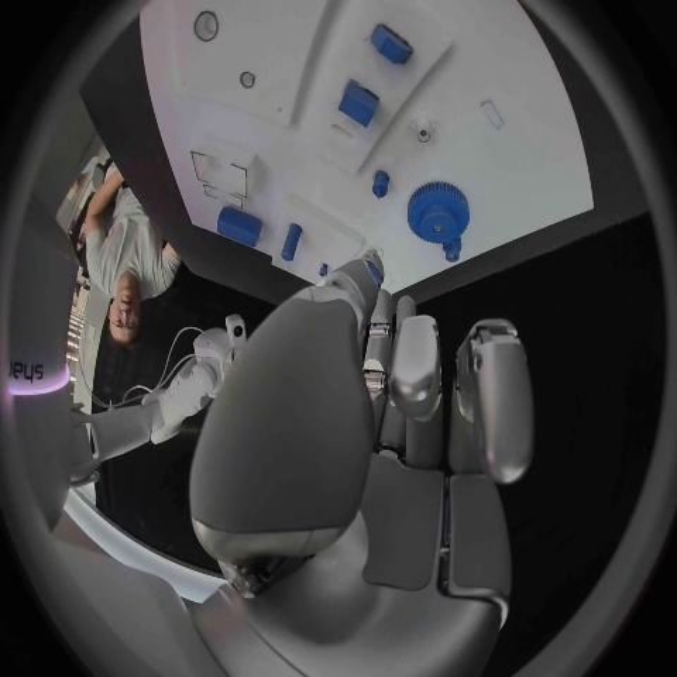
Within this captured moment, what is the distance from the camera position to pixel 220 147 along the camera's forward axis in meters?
0.126

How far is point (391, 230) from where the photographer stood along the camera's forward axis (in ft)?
0.633

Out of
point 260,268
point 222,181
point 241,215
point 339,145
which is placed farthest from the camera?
point 260,268

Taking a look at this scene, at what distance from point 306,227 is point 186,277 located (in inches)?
53.63

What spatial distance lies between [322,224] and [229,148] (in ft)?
0.406

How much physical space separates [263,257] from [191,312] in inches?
45.52

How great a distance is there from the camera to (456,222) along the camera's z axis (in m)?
0.137

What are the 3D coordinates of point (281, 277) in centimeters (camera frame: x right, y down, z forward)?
(-12.8, -10.9, 40.4)

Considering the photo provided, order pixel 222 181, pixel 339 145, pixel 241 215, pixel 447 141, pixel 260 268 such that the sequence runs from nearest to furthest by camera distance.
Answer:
pixel 447 141
pixel 339 145
pixel 222 181
pixel 241 215
pixel 260 268

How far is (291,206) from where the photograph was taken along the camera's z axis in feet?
0.629

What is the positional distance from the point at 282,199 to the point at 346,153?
9.5 centimetres

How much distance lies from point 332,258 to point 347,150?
0.483 feet

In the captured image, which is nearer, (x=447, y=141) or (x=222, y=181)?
(x=447, y=141)

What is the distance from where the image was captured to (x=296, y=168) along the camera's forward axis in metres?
0.154

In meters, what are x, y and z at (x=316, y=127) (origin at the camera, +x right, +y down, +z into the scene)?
(-0.017, -0.127, 0.110)

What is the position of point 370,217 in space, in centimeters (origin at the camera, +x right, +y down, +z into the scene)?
(3.3, -10.4, 18.7)

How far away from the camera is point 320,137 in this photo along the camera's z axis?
0.117 meters

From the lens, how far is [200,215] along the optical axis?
233 mm

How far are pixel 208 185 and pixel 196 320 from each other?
4.102 feet

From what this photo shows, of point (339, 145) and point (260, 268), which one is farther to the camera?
point (260, 268)

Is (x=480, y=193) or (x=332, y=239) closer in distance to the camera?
(x=480, y=193)

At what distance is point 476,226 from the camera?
0.145m

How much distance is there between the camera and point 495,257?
0.538 feet
